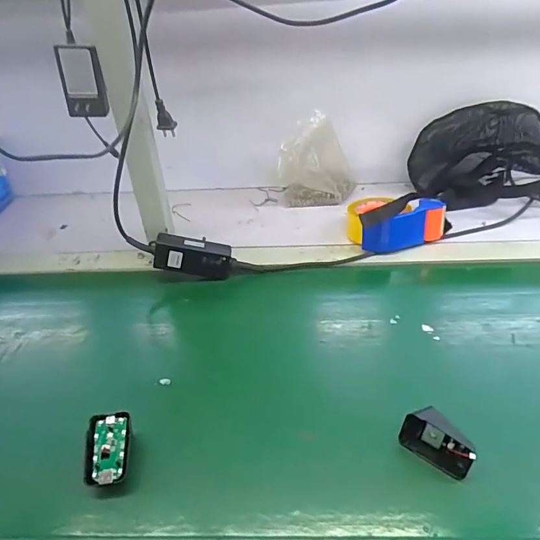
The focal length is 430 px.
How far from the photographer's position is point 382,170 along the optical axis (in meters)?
1.01

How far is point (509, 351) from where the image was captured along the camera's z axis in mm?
546

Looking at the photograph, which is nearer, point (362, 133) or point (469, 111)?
point (469, 111)

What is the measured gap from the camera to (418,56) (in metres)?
0.92

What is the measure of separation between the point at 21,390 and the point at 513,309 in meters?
0.71

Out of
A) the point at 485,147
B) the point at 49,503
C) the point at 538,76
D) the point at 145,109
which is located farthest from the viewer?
the point at 538,76

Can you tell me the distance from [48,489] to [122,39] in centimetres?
70.4

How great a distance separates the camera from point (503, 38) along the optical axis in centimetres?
88.9

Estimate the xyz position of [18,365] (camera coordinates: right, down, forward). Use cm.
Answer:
(-34.4, 13.0, 58.3)

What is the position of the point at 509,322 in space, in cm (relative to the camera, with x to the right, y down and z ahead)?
(32.7, 7.1, 58.2)

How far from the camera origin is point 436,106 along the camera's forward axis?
962mm

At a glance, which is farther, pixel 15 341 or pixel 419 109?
pixel 419 109

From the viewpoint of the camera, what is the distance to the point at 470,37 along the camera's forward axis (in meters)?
0.90

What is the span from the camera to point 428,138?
0.82 meters

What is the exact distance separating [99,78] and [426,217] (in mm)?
521

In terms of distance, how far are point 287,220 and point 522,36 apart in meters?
0.63

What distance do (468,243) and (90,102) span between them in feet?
2.04

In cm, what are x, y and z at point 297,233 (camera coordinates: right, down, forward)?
(5.0, -6.5, 77.1)

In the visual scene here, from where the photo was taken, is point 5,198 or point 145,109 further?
point 5,198

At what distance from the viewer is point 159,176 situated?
63.8 cm

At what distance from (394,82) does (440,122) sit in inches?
7.99

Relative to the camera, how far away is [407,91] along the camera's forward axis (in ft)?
3.14

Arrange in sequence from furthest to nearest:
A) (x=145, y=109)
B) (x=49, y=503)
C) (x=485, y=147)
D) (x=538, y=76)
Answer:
(x=538, y=76), (x=485, y=147), (x=49, y=503), (x=145, y=109)
